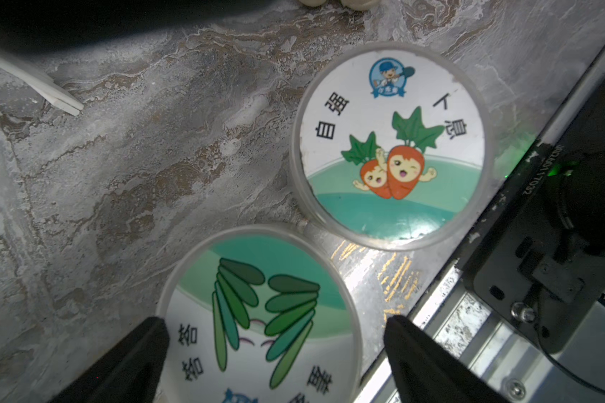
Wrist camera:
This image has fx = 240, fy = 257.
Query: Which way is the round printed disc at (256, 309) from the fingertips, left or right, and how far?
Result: left by 0.7 centimetres
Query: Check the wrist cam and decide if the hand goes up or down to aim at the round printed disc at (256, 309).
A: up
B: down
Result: A
